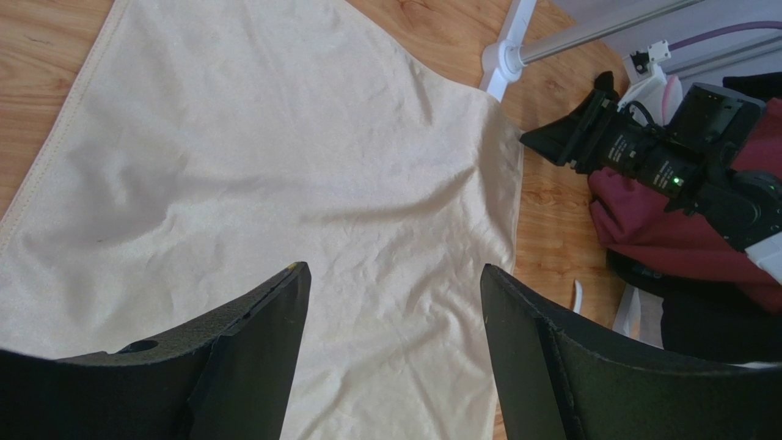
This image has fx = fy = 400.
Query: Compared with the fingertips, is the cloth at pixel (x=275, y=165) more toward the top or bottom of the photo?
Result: Top.
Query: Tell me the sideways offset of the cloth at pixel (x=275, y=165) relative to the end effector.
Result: Left: 104 millimeters.
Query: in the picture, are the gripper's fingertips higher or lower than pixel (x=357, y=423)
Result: Higher.
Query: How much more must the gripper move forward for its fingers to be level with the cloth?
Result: About 172 millimeters.
